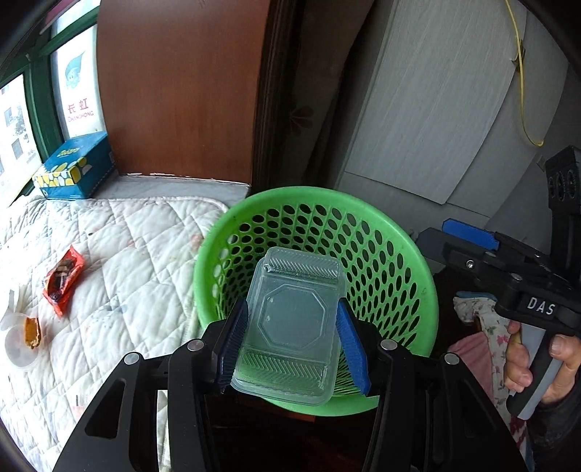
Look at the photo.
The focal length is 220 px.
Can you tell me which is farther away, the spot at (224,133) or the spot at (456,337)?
I think the spot at (456,337).
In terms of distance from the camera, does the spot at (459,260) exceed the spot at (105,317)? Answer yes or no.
No
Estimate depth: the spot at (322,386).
The depth is 114 millimeters.
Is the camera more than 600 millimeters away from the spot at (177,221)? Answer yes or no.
No
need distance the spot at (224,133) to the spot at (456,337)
~864 millimeters
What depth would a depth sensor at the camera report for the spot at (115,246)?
Maybe 253 millimeters.
